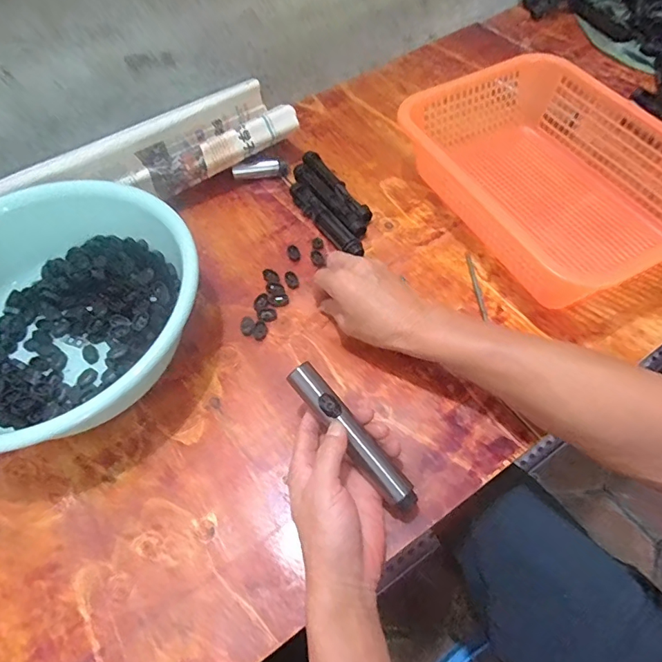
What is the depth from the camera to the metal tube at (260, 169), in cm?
64.6
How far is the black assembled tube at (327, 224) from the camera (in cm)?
58.6
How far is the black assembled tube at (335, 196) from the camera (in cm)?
60.9
